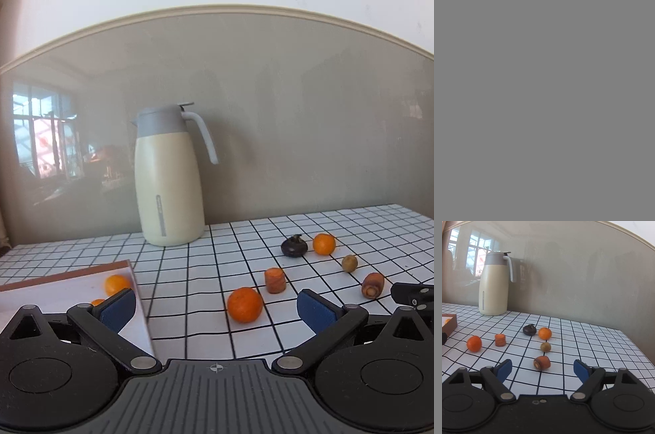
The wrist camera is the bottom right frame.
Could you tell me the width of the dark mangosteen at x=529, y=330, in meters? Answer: 0.042 meters
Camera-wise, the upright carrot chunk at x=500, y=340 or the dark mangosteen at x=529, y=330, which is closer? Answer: The upright carrot chunk
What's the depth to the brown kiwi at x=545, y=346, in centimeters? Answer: 30.0 centimeters
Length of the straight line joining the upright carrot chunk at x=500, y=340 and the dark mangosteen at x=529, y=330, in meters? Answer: 0.104 meters
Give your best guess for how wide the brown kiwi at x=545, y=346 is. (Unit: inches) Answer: 1.1 inches
